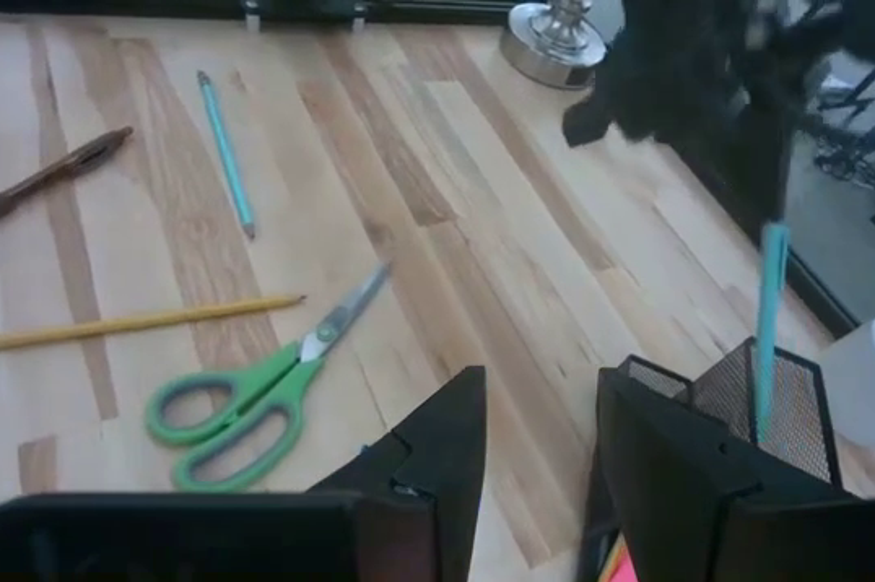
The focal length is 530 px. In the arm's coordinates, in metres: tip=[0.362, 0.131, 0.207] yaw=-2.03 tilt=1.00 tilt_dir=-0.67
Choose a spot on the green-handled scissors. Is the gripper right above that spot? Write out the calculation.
Green-handled scissors: at (265, 387)
Going straight down, the gripper lands at: (380, 553)
Gap right in the image ≈ -0.080 m
Gap up in the image ≈ 0.087 m
Image right, in the arm's axes = (cos(yaw), sin(yaw)) = (cos(-2.03), sin(-2.03)) = (-0.443, -0.896)
Image up, in the arm's axes = (-sin(yaw), cos(yaw)) = (0.896, -0.443)
Move = gap right * image right + gap up * image up = -0.080 * (-0.443, -0.896) + 0.087 * (0.896, -0.443) = (0.113, 0.033) m
New position = tip + move = (0.362, 0.131) + (0.113, 0.033) = (0.475, 0.164) m
Distance to move = sqrt(0.113^2 + 0.033^2) = 0.118 m
Lined up (within 0.02 m)? 0.118 >= 0.02, so no
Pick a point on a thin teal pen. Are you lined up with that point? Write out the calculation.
Thin teal pen: at (228, 161)
Going straight down, the gripper lands at: (380, 553)
Gap right in the image ≈ -0.150 m
Gap up in the image ≈ 0.269 m
Image right, in the arm's axes = (cos(yaw), sin(yaw)) = (cos(-2.03), sin(-2.03)) = (-0.443, -0.896)
Image up, in the arm's axes = (-sin(yaw), cos(yaw)) = (0.896, -0.443)
Move = gap right * image right + gap up * image up = -0.150 * (-0.443, -0.896) + 0.269 * (0.896, -0.443) = (0.307, 0.015) m
New position = tip + move = (0.362, 0.131) + (0.307, 0.015) = (0.669, 0.146) m
Distance to move = sqrt(0.307^2 + 0.015^2) = 0.307 m
Lined up (within 0.02 m)? 0.307 >= 0.02, so no
